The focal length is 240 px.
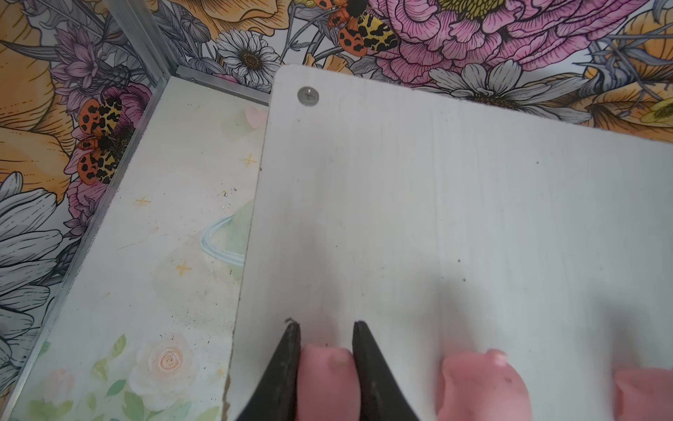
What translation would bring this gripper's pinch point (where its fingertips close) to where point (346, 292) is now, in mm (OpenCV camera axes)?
(9, -12, 16)

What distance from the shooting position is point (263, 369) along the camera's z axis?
97mm

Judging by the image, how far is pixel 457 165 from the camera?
13.9 centimetres

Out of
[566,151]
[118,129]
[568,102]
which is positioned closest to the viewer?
[566,151]

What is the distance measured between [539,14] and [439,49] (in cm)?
11.4

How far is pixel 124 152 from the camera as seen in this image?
1.568 feet

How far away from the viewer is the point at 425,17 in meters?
0.32

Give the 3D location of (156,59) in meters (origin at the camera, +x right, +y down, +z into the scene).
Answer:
(-0.348, -0.271, 0.478)

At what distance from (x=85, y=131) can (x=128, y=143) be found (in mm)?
96

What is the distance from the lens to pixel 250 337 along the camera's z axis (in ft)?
0.32

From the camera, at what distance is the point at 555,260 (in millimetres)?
135

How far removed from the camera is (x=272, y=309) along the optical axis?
4.05 inches

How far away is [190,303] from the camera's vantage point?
40.0cm

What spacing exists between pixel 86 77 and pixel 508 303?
58.0 centimetres

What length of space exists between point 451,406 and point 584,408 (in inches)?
3.15

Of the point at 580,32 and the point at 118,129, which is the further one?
the point at 118,129

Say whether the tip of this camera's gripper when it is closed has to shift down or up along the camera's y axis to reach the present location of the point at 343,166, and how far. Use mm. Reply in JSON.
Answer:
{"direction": "up", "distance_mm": 69}

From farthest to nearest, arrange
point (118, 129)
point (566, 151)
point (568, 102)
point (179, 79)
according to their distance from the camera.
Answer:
1. point (179, 79)
2. point (118, 129)
3. point (568, 102)
4. point (566, 151)

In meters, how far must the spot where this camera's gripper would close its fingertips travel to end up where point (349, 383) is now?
0.02

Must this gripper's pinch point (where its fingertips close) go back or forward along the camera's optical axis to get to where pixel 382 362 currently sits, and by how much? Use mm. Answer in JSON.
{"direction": "back", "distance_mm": 23}

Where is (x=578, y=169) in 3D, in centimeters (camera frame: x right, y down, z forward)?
(16.5, -2.0, 15.5)

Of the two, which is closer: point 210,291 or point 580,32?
point 580,32

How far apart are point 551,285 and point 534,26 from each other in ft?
1.10

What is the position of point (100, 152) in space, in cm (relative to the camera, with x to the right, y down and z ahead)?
(-41.1, -8.4, 42.6)

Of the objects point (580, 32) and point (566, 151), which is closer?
point (566, 151)

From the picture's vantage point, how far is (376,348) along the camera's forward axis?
78mm

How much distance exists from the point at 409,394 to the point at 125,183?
0.53 meters
